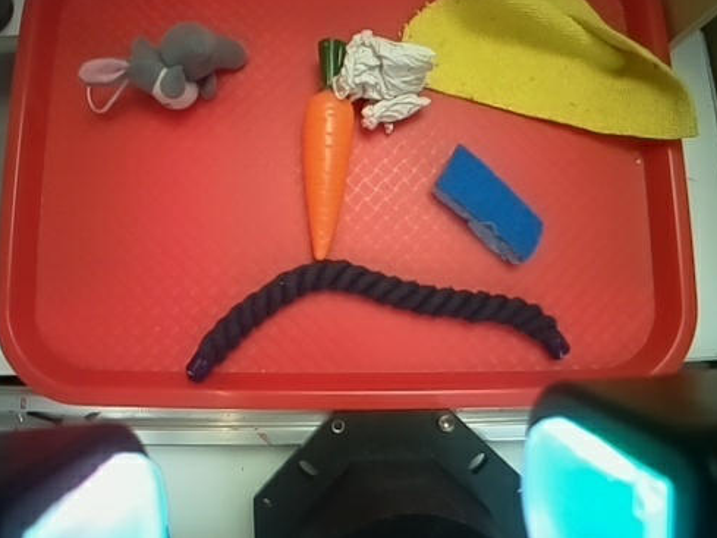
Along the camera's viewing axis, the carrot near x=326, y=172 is 26.8 centimeters out.
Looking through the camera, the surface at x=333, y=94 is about 26.6 centimeters away.
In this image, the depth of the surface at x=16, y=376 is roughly 28.7 centimeters.
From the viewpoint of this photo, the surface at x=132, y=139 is 28.8 centimeters away.
